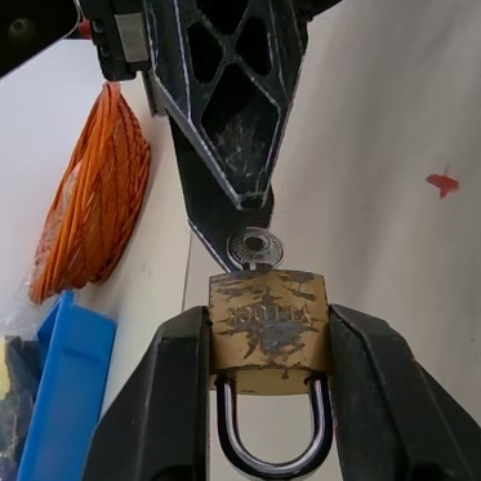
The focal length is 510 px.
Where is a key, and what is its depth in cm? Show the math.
Position in the image: (255, 246)
Edges: (227, 248), (283, 248)
Span in pixels = 283 - 227 = 56 px
True span ≈ 1.1 cm
Distance = focal length * true span / span in pixels = 510 * 1.1 / 56 = 10.0 cm
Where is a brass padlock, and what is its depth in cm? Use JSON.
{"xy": [268, 323], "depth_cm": 9.1}
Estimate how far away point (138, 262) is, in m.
0.484
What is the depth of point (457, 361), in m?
0.140
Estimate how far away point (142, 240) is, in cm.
49.7
